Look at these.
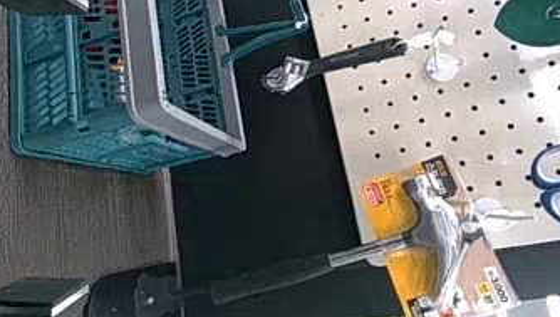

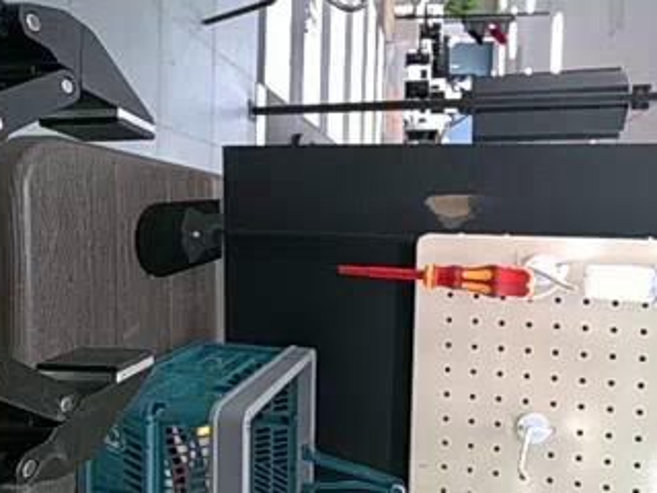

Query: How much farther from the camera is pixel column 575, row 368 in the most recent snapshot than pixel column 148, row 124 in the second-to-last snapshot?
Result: 17.5 cm
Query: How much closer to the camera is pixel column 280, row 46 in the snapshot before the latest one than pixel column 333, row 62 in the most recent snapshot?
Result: 328.1 cm
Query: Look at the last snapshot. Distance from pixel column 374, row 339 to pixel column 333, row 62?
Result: Approx. 365.8 cm
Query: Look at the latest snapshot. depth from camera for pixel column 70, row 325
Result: Approx. 41.1 cm
